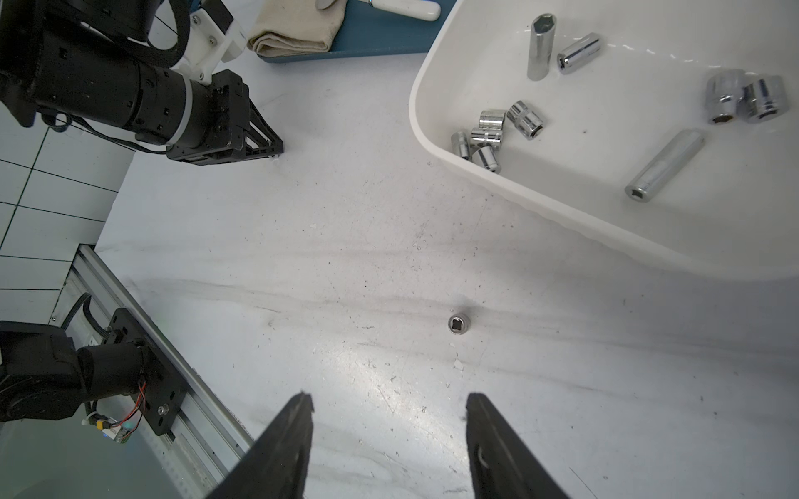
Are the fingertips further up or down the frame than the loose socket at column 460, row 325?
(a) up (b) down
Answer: b
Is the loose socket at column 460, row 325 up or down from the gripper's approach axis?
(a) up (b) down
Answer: b
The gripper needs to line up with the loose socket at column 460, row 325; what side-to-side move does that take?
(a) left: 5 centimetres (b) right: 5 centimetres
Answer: b
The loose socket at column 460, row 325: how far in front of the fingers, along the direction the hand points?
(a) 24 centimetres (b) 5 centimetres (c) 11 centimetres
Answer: c
